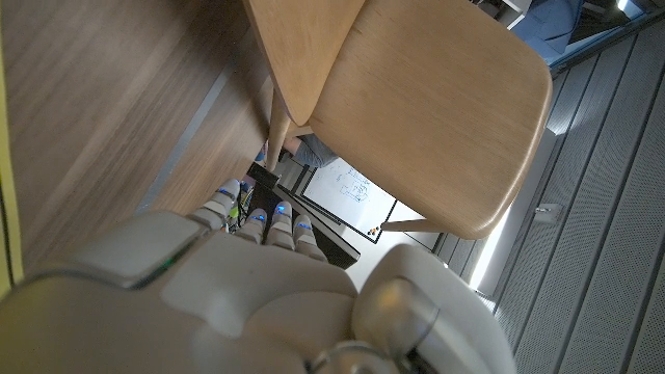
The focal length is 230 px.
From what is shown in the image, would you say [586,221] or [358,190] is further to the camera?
[358,190]

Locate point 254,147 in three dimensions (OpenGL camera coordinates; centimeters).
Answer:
(-14.5, 8.3, -45.1)

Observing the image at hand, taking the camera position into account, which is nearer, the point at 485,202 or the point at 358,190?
the point at 485,202

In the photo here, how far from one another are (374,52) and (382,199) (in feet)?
6.083

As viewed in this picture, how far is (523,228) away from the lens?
1.652 metres

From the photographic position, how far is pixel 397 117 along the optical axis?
0.446m

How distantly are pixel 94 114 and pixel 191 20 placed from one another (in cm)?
9.1

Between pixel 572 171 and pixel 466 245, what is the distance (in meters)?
0.858

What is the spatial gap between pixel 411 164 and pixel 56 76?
0.433 meters

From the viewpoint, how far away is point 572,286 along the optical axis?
4.031 feet

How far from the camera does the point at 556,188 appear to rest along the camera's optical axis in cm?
157.0

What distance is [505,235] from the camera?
1686 mm

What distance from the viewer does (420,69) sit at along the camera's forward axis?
1.524 ft

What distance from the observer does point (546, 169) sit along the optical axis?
172.1 centimetres

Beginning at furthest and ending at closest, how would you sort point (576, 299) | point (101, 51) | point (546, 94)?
point (576, 299) → point (546, 94) → point (101, 51)

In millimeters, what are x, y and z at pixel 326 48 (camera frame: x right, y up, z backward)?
(-1, 153, -264)

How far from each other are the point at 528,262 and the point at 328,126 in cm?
177.8

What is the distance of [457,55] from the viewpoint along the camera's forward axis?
470mm

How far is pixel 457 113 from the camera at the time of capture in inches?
18.20

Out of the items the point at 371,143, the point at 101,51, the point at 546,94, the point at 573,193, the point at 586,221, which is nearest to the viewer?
the point at 101,51

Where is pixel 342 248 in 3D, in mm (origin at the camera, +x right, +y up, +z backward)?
(42, -152, -674)

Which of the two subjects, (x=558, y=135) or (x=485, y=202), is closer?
(x=485, y=202)

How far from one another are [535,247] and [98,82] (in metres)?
2.062
